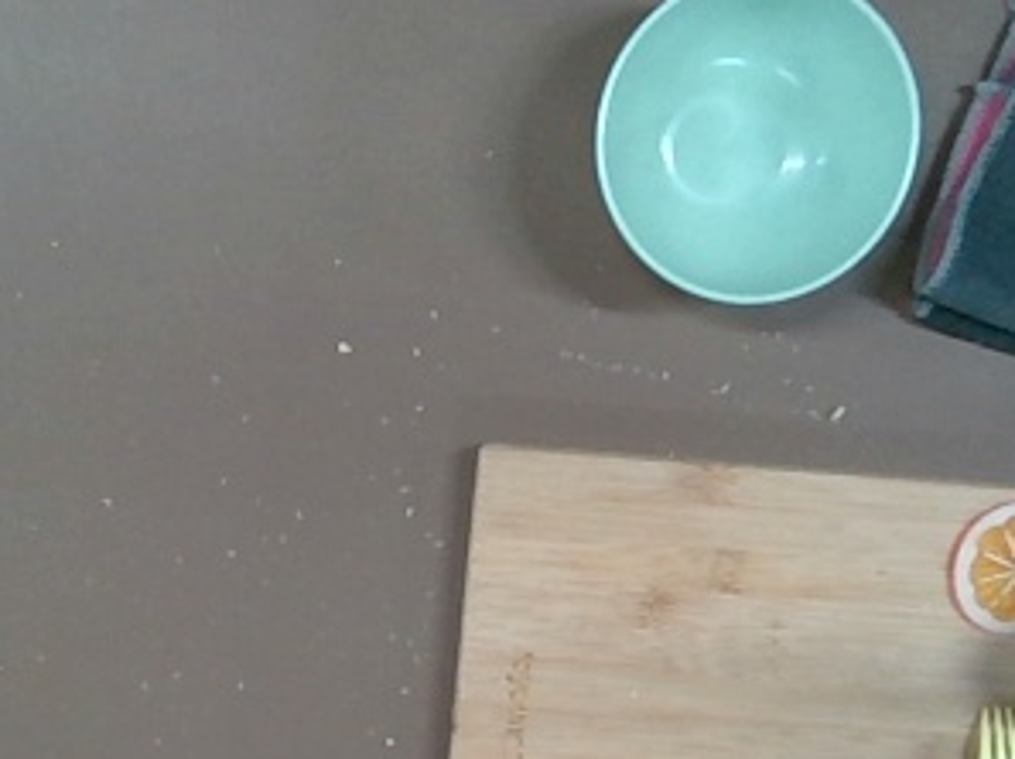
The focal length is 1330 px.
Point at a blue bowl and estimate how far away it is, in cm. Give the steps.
Location: (756, 145)
Endpoints: (596, 135), (917, 135)
Span in the image = 917 − 596 = 321 px
Real span ≈ 11.8 cm
Distance from the camera = focal length × real span / span in the image = 1330 × 11.8 / 321 = 48.9 cm
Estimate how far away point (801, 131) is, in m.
0.517
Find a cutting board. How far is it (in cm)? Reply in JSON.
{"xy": [726, 682], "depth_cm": 57.4}
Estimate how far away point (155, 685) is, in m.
0.594
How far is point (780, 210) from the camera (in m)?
0.524
